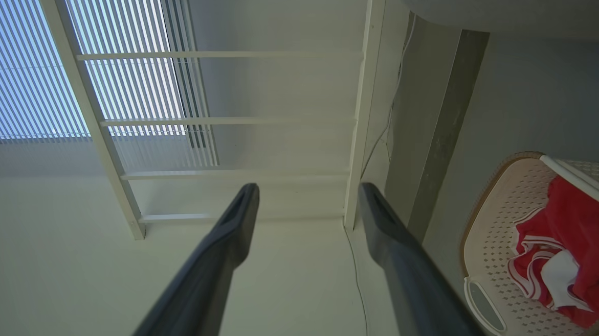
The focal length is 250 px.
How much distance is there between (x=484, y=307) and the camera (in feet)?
1.40

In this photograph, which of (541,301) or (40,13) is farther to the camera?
(40,13)

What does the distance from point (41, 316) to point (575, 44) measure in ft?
5.56

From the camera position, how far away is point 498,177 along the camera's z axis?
1.310 feet

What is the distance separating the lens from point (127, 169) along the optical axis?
39.83 inches

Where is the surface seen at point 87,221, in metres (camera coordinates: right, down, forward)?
(-0.906, 0.231, 1.048)

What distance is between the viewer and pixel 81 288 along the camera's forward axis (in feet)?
3.08

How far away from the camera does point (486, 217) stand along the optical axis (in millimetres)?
446

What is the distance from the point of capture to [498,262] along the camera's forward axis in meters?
0.46

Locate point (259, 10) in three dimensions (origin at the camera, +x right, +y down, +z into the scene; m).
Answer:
(-0.135, -0.530, 0.842)

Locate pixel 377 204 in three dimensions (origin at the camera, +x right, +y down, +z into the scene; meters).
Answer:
(0.029, 0.014, 0.092)

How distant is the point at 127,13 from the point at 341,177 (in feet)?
2.97

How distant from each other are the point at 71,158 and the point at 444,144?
1483 millimetres

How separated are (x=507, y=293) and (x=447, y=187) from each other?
35.7 cm

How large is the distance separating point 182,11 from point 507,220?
913 millimetres

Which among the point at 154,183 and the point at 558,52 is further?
the point at 154,183

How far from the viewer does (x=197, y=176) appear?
95.8cm

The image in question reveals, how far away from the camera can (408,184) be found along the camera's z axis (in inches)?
32.95

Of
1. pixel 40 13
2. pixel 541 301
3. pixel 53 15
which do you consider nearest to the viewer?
pixel 541 301

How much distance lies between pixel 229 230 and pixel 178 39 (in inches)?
32.26

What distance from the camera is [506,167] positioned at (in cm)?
38.1

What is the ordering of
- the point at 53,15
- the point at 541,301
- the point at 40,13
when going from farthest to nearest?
the point at 40,13
the point at 53,15
the point at 541,301

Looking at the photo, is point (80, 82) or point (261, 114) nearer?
point (80, 82)
